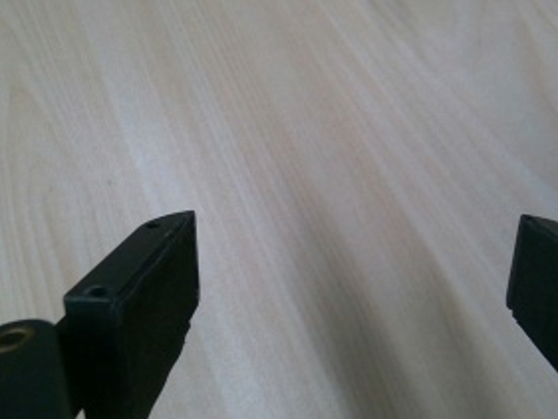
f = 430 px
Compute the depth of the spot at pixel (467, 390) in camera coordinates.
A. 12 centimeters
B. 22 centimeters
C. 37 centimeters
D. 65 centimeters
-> A
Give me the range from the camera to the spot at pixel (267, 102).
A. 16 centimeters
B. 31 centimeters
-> A
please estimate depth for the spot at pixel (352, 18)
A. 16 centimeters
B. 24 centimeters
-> A
